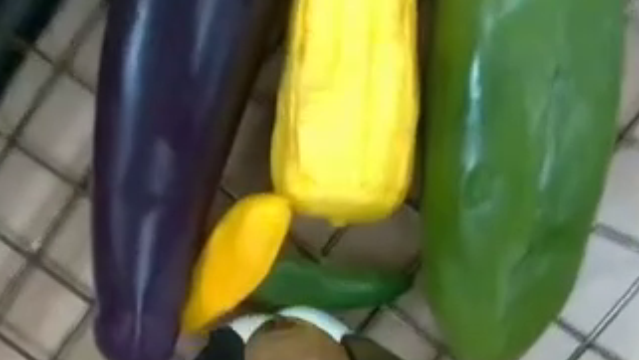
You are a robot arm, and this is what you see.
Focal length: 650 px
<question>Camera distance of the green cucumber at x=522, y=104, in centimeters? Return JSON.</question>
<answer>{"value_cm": 16.1}</answer>
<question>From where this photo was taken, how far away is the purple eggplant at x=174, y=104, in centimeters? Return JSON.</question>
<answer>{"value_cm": 16.1}</answer>
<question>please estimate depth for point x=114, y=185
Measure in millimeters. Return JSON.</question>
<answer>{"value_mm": 165}</answer>
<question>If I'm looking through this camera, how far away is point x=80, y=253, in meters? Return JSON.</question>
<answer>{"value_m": 0.202}</answer>
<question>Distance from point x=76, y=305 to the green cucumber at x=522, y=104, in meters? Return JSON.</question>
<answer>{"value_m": 0.146}</answer>
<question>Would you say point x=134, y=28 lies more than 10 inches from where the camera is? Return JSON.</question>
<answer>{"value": false}</answer>
